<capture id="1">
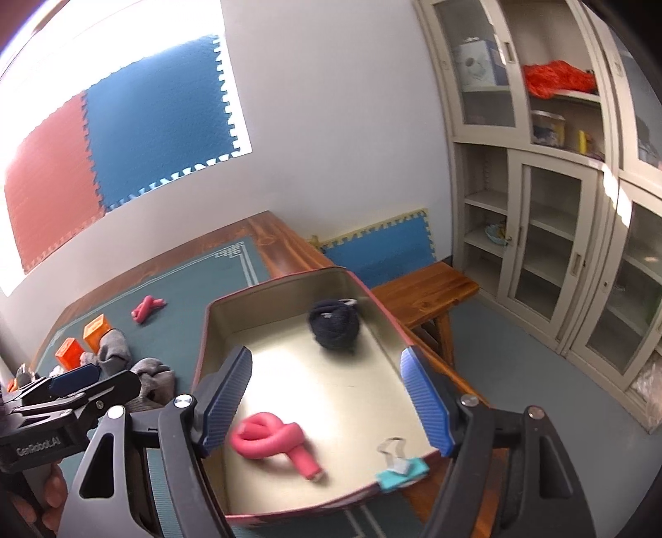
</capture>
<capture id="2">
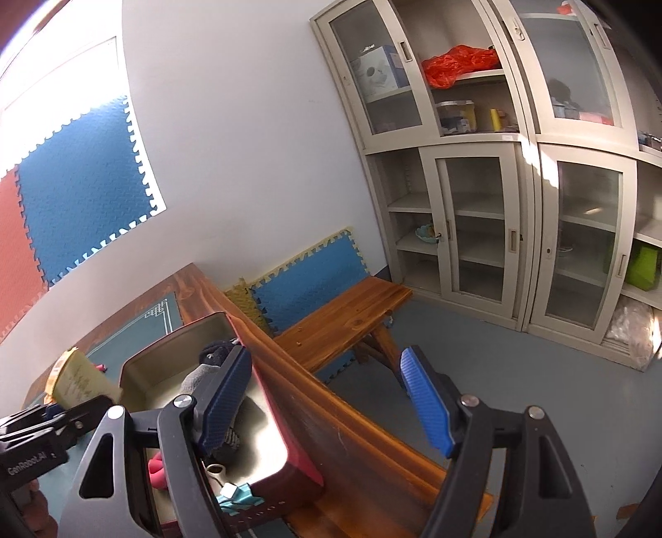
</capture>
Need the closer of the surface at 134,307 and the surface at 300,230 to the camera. the surface at 134,307
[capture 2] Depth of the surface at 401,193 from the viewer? 146 cm
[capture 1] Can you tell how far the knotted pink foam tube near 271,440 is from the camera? 16 cm
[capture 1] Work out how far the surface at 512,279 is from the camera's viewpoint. 106 cm
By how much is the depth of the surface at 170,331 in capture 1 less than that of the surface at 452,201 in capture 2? 66 cm
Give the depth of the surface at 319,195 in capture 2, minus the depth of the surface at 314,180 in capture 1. 23 cm
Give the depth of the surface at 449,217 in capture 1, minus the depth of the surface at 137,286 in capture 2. 54 cm
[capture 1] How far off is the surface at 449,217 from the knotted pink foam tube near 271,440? 143 cm
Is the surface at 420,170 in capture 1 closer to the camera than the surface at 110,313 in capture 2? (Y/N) N
